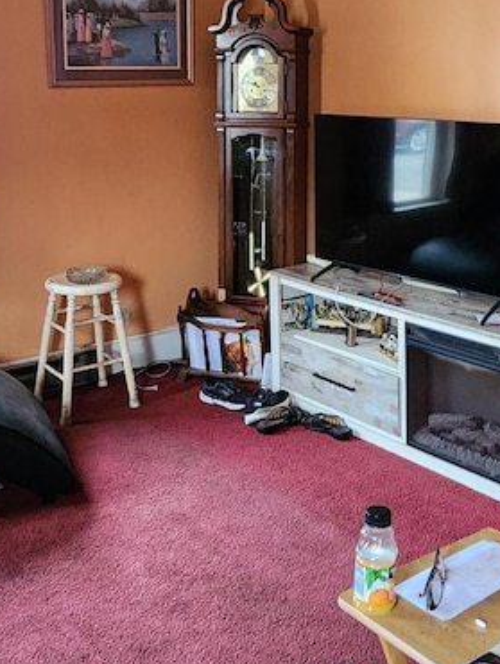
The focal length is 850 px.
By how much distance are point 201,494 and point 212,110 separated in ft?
6.85

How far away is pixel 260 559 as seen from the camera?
2820mm

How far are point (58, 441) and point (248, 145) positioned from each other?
1.72 meters

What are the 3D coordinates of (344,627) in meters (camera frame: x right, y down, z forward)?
(0.27, 0.78, 2.46)

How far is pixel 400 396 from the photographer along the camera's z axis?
3.38m

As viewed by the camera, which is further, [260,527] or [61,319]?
[61,319]

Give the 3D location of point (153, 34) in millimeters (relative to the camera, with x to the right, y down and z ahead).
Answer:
(-481, -1467, 4114)

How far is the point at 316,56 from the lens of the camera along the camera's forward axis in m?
4.19

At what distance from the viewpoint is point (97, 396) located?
13.8 feet

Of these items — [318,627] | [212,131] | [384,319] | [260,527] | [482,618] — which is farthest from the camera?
[212,131]

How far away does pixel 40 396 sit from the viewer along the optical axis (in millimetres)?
4122

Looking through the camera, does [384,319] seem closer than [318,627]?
No

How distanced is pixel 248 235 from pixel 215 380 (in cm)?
73

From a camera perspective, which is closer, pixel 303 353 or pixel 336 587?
pixel 336 587

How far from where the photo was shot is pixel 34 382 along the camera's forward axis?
4143 millimetres

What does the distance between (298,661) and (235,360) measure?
6.58ft

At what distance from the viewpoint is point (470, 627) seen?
1677 millimetres

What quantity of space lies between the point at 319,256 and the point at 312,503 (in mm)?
1244

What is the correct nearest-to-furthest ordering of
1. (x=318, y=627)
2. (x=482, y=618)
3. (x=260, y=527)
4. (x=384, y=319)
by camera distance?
(x=482, y=618), (x=318, y=627), (x=260, y=527), (x=384, y=319)

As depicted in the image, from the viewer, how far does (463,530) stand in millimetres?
2880

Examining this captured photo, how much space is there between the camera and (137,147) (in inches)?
167

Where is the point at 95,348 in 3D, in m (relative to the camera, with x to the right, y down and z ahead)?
(-0.70, 0.05, 4.21)

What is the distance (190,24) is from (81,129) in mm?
778
